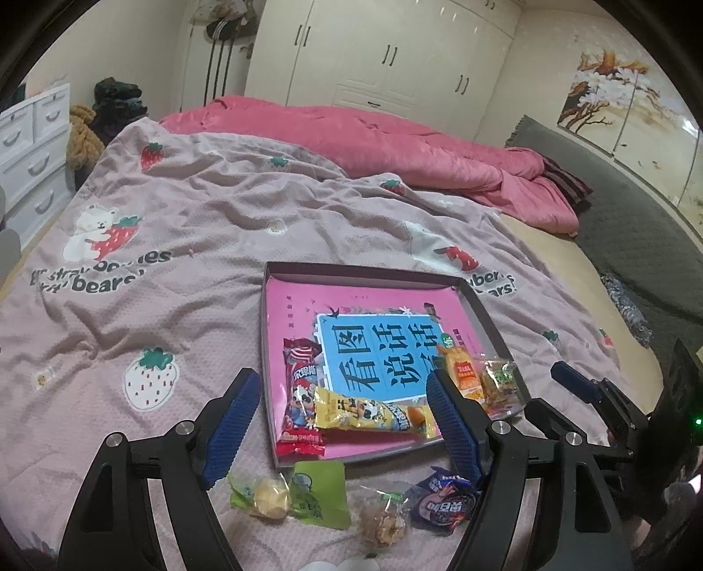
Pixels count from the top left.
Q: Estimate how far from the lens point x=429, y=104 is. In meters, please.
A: 2.077 m
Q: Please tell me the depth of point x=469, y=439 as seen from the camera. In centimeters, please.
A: 7.1 cm
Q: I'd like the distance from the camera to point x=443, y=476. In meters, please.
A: 0.177 m
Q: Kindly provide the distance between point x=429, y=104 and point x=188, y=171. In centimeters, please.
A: 263.2 cm
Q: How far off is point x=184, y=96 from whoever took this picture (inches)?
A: 76.4 in
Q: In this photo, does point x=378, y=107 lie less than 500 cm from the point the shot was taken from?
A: yes
